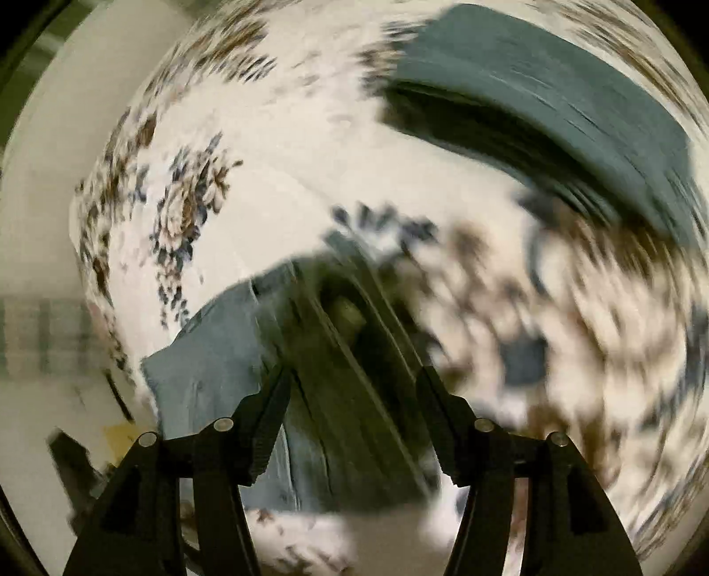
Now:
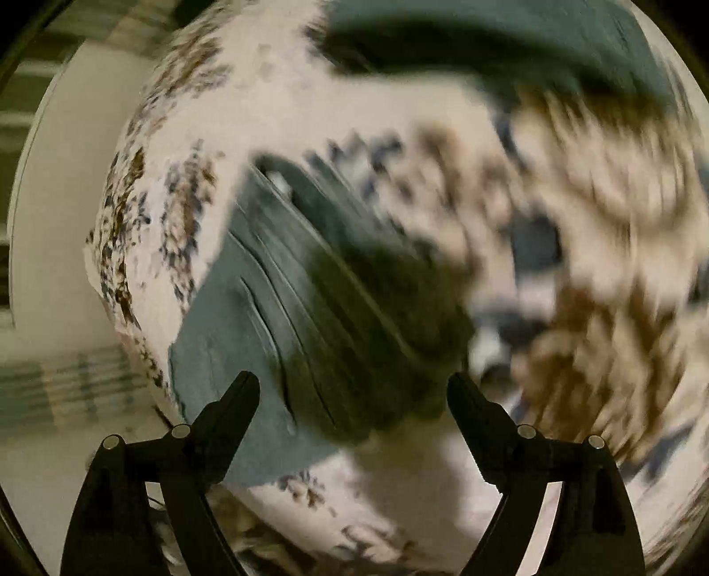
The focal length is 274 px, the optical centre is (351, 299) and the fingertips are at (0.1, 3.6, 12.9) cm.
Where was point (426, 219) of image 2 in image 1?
[438, 317]
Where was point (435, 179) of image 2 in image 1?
[456, 279]
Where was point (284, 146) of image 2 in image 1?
[311, 182]
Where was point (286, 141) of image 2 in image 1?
[314, 177]
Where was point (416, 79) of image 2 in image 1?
[465, 163]
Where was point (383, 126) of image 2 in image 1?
[421, 205]
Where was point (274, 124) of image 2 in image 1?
[305, 151]
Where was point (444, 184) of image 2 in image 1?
[463, 287]
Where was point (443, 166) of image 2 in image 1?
[467, 269]
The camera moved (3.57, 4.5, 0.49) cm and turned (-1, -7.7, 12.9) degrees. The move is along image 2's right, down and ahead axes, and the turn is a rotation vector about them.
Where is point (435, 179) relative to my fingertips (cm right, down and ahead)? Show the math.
Match in image 1: (456, 279)
Lens distortion: too large to triangulate
Estimated depth ≈ 16.5 cm
Right of the camera ≈ 5.6 cm
Down from the camera ≈ -8.1 cm
From the fingertips = (right, down, depth) - fingertips = (5.6, -8.1, 16.5) - (0.1, 3.6, 12.9) = (5.5, -11.7, 3.6) cm
Is that point where the fingertips would close? no
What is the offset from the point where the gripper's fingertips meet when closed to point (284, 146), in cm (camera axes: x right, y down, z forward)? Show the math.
Match in image 1: (311, 182)
Lens distortion: too large to triangulate
Estimated depth ≈ 22.5 cm
Right of the camera ≈ -6.4 cm
Down from the camera ≈ -14.5 cm
From the fingertips = (right, down, depth) - fingertips = (-6.4, -14.5, 22.5) - (0.1, 3.6, 12.9) = (-6.5, -18.1, 9.6) cm
Is that point where the fingertips would close? no
